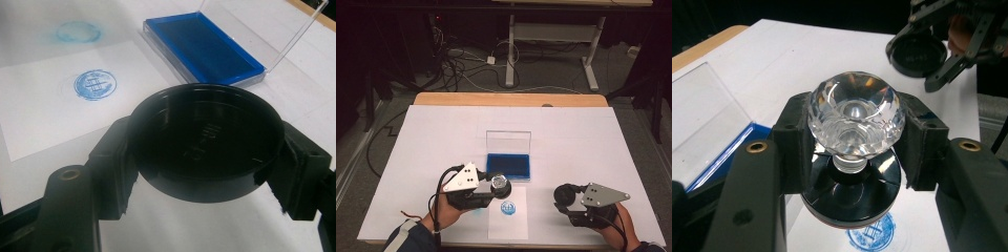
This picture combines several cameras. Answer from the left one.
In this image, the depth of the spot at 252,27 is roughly 0.340 m.
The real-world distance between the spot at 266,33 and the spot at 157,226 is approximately 0.318 m.
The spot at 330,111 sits 0.245 m from the camera.
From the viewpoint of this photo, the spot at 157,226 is 0.151 m away.
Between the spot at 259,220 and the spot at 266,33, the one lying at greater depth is the spot at 266,33.
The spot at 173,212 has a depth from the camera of 0.158 m.
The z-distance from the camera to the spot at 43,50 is 0.246 m.
